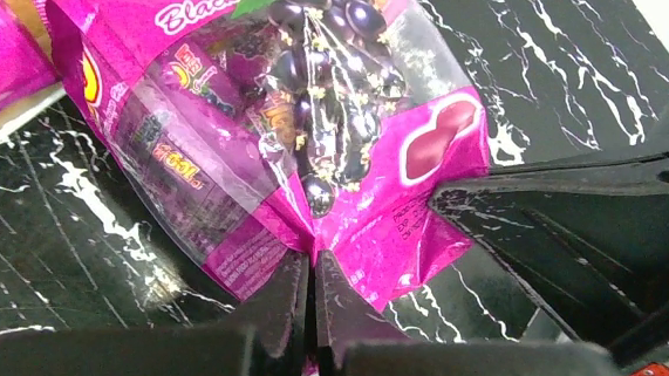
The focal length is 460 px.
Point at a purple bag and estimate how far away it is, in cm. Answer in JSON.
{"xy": [279, 100], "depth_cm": 13.2}
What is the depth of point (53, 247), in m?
0.201
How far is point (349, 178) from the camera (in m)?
0.144
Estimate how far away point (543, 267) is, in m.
0.166
